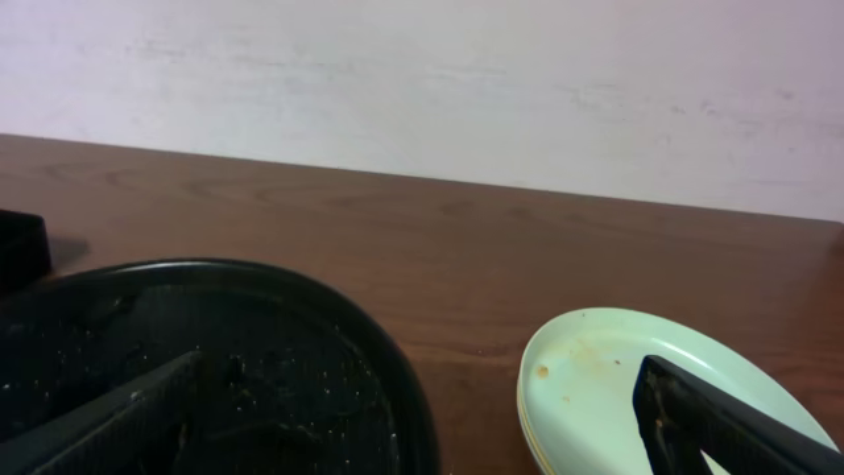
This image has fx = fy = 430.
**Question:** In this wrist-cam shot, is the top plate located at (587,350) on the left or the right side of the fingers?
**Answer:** right

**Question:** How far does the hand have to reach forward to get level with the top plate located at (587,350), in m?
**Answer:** approximately 0.186 meters

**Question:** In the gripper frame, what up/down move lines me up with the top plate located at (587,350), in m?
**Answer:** down by 0.141 meters

